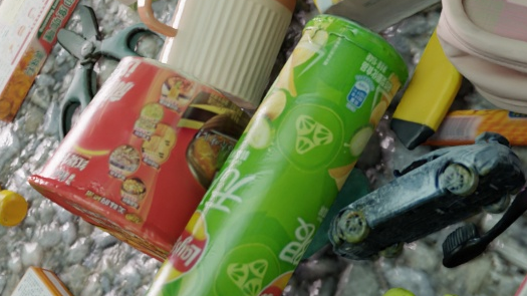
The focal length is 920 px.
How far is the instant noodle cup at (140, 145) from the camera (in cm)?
63.1
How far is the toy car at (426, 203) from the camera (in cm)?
53.5
